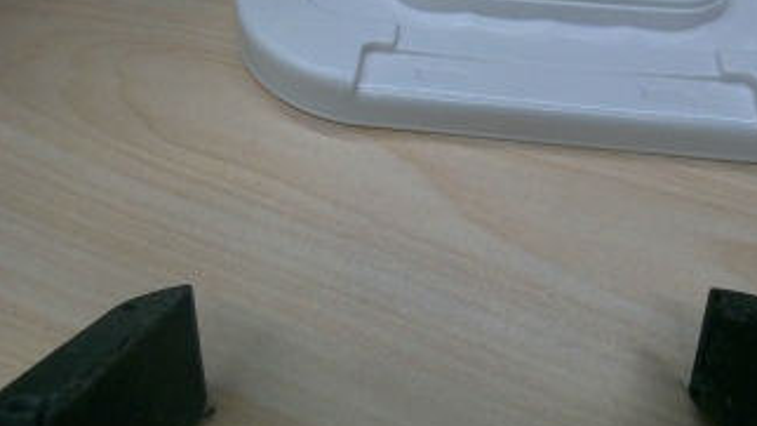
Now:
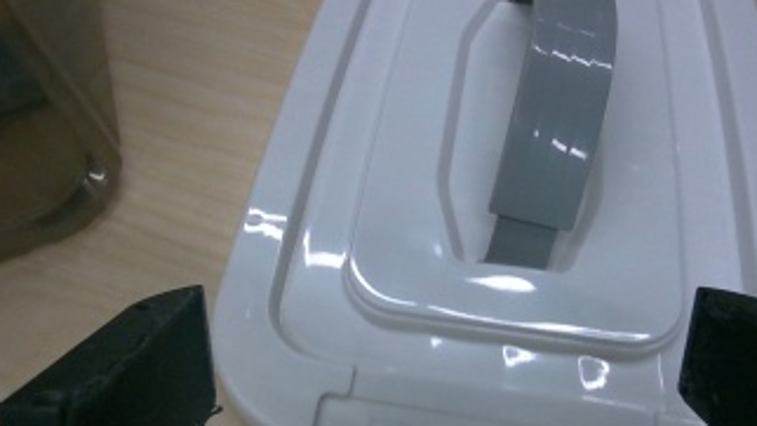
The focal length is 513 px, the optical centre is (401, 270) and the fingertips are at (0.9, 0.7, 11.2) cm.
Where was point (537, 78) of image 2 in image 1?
out of view
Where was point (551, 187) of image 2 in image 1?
out of view
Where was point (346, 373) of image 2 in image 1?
[390, 28]
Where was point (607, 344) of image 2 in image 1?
[659, 7]
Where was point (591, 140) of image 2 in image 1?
out of view
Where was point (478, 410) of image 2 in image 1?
[532, 58]
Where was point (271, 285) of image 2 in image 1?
out of view
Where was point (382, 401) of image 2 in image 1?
[430, 53]
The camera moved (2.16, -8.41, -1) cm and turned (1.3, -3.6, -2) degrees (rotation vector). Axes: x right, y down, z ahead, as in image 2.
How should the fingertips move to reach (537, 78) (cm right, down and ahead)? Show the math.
Same point in image 1: out of view, so can't triangulate
Depth by eye ≈ 14.0 cm
Right of the camera = (x - centre x) · depth / focal length = (537 - 401) · 14.0 / 513 = 3.7 cm
Down from the camera = (y - centre y) · depth / focal length = (78 - 270) · 14.0 / 513 = -5.2 cm
From the fingertips = (right, down, depth) - fingertips = (3.7, -5.2, 14.0) - (0.9, 0.7, 11.2) = (2.8, -5.9, 2.8) cm
Would closing now pinch that exact spot? no
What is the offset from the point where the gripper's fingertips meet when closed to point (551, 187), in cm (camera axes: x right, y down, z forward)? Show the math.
Same point in image 1: out of view, so can't triangulate
Depth by eye ≈ 14.3 cm
Right of the camera = (x - centre x) · depth / focal length = (551 - 401) · 14.3 / 513 = 4.2 cm
Down from the camera = (y - centre y) · depth / focal length = (187 - 270) · 14.3 / 513 = -2.3 cm
From the fingertips = (right, down, depth) - fingertips = (4.2, -2.3, 14.3) - (0.9, 0.7, 11.2) = (3.3, -3.0, 3.1) cm
Would closing now pinch that exact spot? no
